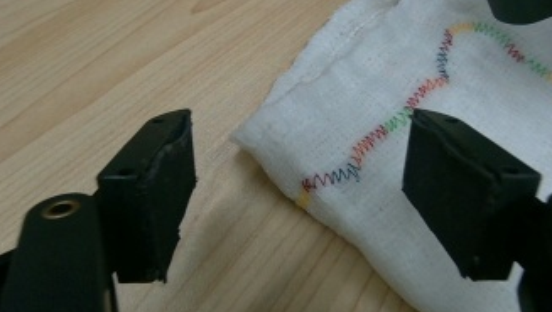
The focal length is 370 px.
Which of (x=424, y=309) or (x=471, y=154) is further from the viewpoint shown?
(x=424, y=309)

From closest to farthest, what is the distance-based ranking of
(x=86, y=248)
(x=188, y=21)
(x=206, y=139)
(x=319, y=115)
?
1. (x=86, y=248)
2. (x=319, y=115)
3. (x=206, y=139)
4. (x=188, y=21)

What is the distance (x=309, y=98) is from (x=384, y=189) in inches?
1.33

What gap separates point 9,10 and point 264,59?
4.40 inches

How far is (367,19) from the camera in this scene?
149 millimetres

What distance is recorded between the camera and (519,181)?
6.7cm

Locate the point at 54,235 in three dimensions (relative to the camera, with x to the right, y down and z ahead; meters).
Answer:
(-0.038, 0.014, 0.063)

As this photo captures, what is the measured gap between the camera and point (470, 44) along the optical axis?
147 mm

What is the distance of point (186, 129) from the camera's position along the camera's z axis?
9.3 cm

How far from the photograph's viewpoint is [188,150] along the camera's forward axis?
9.4cm

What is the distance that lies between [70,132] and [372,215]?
107mm

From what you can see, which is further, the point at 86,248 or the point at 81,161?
the point at 81,161

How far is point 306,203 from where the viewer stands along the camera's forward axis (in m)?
0.118

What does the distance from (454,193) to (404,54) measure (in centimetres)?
6.6

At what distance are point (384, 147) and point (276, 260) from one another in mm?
48

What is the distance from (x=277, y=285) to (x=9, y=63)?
133 millimetres

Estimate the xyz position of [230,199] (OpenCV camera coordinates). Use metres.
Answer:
(-0.015, 0.014, 0.122)

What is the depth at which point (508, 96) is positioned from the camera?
141 millimetres

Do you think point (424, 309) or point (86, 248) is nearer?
point (86, 248)

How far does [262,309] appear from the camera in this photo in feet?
0.355

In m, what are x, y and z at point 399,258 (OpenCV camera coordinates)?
(0.036, 0.030, 0.109)

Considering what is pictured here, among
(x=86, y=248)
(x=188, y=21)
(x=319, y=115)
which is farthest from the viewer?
(x=188, y=21)

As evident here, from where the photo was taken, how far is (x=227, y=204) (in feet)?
0.397
